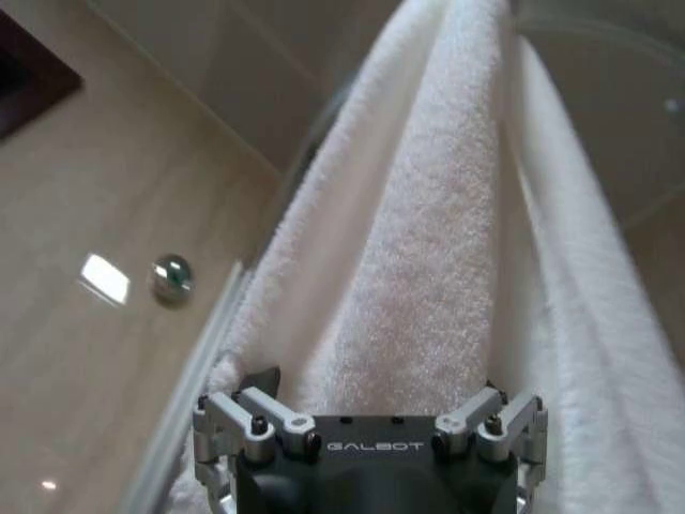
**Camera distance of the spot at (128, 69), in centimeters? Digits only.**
100.3

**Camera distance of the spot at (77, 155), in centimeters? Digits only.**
81.5

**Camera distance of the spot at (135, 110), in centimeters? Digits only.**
95.4

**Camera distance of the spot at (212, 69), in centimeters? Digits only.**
102.9

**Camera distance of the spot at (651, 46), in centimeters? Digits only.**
46.5

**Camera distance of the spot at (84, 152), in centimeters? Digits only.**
82.7

